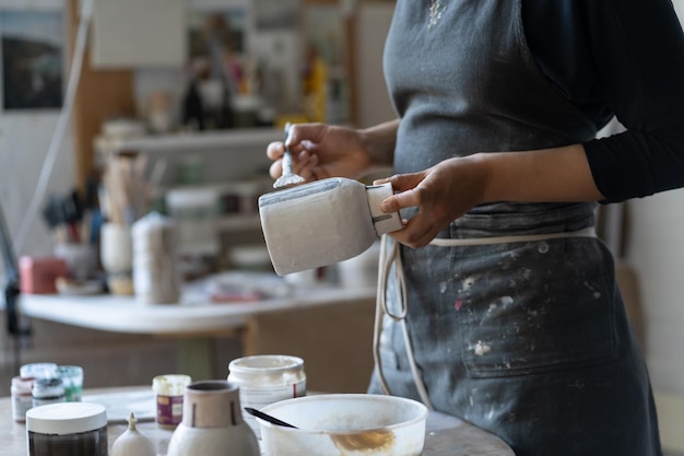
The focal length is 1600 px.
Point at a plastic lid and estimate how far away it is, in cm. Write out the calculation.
Location: (66, 418)
Edge pixels: (26, 420), (106, 416)
Apparent size = √((106 - 26)² + (420 - 416)²) = 80 px
True size ≈ 8.4 cm
Distance = focal length · true size / apparent size = 1600 · 8.4 / 80 = 168.0 cm
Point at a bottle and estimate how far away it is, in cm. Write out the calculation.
Location: (323, 222)
Edge pixels: (264, 236), (398, 212)
Apparent size = √((398 - 264)² + (236 - 212)²) = 136 px
True size ≈ 14.3 cm
Distance = focal length · true size / apparent size = 1600 · 14.3 / 136 = 168.2 cm
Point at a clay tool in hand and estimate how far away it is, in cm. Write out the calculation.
Location: (287, 167)
Edge pixels: (287, 123), (287, 186)
Apparent size = 186 - 123 = 63 px
True size ≈ 7.4 cm
Distance = focal length · true size / apparent size = 1600 · 7.4 / 63 = 187.9 cm
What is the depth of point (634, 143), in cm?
172.9
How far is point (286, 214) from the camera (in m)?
1.680
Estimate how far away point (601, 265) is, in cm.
182.2
